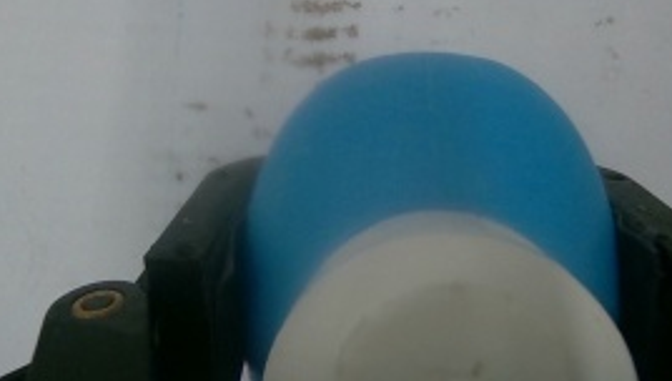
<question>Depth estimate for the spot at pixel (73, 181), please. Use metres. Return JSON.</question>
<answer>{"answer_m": 0.248}</answer>
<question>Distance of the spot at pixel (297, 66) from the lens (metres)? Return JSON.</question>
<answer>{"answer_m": 0.230}</answer>
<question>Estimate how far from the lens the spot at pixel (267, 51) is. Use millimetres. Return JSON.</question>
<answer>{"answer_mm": 230}</answer>
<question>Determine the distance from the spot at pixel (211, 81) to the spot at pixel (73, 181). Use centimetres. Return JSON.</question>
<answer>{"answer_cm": 7.8}</answer>
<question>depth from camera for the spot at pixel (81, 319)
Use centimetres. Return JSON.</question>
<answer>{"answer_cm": 6.9}</answer>
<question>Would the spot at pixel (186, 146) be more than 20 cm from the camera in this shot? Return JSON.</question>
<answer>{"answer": true}</answer>
